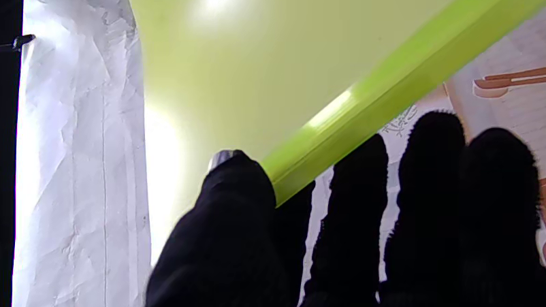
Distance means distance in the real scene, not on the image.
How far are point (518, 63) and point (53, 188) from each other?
It comes to 86.7cm.
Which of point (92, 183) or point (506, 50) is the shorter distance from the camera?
Point (506, 50), it seems.
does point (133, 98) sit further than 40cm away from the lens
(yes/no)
yes
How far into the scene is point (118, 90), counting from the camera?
About 79.9cm.
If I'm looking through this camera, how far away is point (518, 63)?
50.7cm, roughly.
